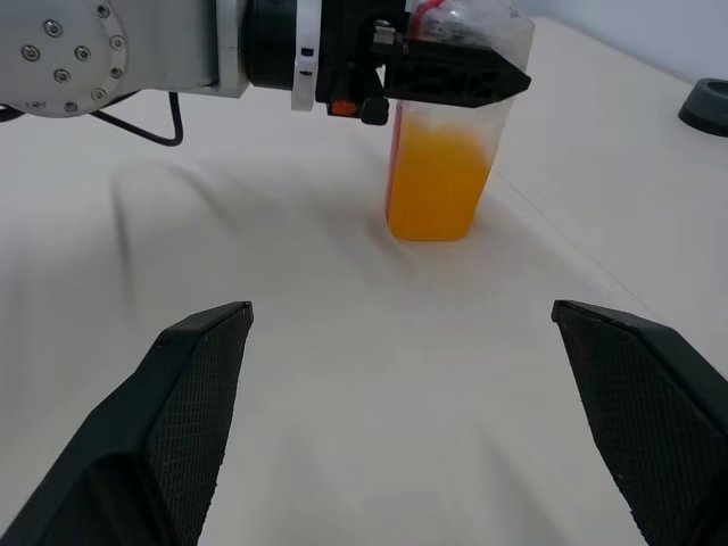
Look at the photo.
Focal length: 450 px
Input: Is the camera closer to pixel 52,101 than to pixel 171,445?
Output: No.
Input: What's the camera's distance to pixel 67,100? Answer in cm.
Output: It's roughly 18 cm from the lens.
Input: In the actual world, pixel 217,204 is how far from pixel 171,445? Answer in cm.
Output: About 26 cm, straight-line.
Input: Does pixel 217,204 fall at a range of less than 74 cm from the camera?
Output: Yes.
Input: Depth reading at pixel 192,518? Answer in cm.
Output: Close to 7 cm.
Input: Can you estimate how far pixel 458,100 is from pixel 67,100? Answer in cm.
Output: About 16 cm, straight-line.
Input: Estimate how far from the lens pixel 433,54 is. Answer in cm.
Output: The depth is 19 cm.
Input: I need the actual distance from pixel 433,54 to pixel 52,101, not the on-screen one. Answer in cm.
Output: Around 16 cm, point to point.
